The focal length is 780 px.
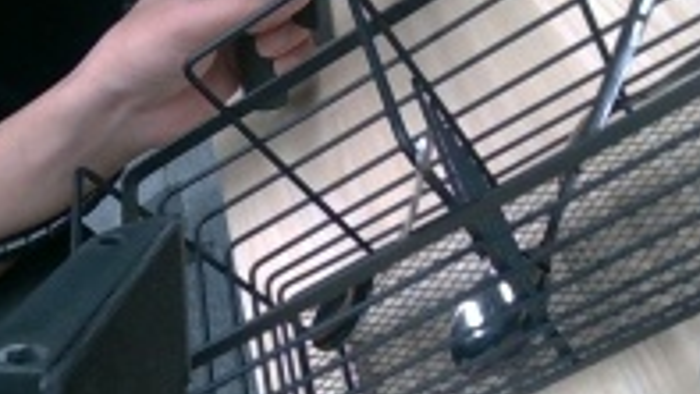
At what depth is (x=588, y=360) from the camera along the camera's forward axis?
243 millimetres

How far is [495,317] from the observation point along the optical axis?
26.2 cm

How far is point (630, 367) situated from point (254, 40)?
23.3cm

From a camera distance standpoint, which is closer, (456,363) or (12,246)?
(456,363)

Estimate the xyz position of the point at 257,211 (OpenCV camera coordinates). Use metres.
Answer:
(-0.048, 0.008, 0.408)

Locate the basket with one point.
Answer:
(580, 136)

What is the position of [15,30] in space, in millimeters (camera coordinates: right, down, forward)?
(-514, -257, 1206)

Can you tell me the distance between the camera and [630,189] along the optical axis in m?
0.301

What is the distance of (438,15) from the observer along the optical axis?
1.372ft

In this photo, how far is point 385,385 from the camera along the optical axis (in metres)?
0.306

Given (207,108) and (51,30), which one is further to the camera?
(51,30)

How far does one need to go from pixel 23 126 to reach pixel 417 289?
0.210m

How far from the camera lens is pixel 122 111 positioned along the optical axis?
375 mm

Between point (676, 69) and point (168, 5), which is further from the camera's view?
point (168, 5)

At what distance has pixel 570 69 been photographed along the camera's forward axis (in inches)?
13.76

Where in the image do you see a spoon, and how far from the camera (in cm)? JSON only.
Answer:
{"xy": [499, 314], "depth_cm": 26.1}

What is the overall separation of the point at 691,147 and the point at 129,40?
245 millimetres

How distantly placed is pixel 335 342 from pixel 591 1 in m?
0.199

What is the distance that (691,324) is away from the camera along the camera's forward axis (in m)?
0.264
